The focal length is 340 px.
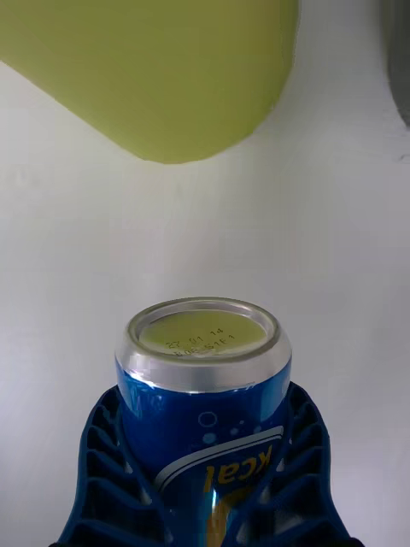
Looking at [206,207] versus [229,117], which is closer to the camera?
[229,117]

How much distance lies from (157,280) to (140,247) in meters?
0.027

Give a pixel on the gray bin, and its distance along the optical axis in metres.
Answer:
[397, 60], 0.203 metres

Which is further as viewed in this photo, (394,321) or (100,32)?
(394,321)

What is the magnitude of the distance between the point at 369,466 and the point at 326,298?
9.7 centimetres

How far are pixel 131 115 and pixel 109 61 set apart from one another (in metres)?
0.044

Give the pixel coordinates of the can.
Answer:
[206, 402]

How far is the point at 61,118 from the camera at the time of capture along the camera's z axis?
10.30 inches

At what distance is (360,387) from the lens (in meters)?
0.193

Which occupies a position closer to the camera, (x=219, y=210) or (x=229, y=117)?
(x=229, y=117)

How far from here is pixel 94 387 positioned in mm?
234

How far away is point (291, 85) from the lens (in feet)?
0.720

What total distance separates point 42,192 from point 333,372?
0.244 metres

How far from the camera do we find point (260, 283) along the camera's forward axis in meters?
0.213

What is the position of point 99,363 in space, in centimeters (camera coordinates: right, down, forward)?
(-7.1, 6.1, 23.5)

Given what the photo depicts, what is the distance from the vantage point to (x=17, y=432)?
0.246m

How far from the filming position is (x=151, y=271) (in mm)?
231

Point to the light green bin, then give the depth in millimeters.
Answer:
(163,78), 137 millimeters

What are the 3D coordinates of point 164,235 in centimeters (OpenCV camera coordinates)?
(-2.5, -2.8, 23.1)

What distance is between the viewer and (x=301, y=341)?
0.203 metres
